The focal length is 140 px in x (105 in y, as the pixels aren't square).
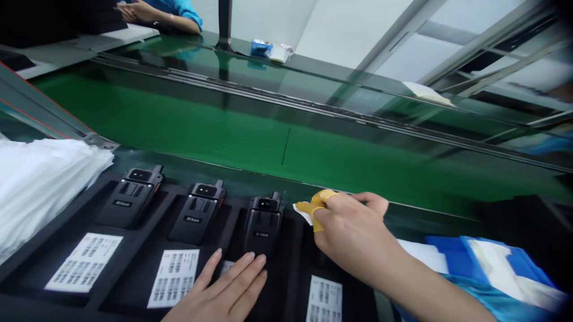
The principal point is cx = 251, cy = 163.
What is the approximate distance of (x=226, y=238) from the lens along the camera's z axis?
229mm

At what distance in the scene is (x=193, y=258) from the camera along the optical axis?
0.223 metres

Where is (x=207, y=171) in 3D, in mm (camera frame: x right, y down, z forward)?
(-98, 25, 322)

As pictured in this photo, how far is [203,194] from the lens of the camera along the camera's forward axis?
0.786 ft

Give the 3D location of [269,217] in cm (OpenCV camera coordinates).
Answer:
(3.0, 11.7, 23.5)

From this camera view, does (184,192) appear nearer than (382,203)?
No

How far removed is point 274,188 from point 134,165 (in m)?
0.308

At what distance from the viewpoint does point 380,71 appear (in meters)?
1.394

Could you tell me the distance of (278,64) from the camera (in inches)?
31.46

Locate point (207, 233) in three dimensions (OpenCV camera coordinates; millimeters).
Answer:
(-70, 148, 230)

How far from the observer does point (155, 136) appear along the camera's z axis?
363 millimetres

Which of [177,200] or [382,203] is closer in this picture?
[382,203]

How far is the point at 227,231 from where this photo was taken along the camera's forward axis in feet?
0.767

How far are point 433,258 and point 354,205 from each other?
31.6cm

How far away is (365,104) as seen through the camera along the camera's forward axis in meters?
1.801

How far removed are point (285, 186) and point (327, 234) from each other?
7.33 inches

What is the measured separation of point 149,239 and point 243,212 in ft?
0.496

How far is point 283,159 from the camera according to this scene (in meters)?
0.397

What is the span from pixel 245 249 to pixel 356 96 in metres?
2.597

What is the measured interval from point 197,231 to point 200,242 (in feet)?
0.084
